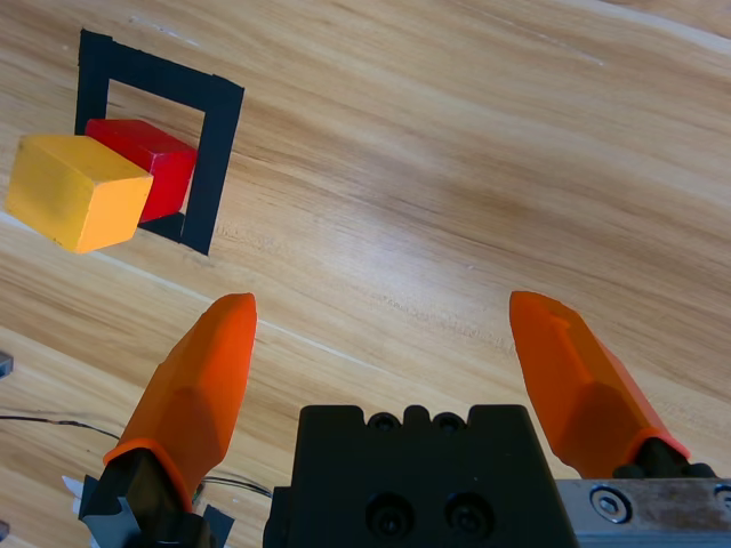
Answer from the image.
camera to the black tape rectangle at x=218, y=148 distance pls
25.7 cm.

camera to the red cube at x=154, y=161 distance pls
22.6 cm.

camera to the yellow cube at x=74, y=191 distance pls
19.3 cm.

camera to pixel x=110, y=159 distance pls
21.4 cm.

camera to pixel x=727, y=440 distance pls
25.0 cm.

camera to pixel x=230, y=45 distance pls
23.8 cm.

